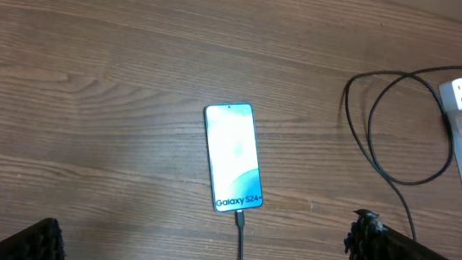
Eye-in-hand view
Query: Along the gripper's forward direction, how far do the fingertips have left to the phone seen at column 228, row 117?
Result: 31.9 centimeters
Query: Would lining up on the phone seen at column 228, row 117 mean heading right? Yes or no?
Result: yes
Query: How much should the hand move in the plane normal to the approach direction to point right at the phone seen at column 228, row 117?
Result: right 4.6 centimeters and down 9.0 centimeters
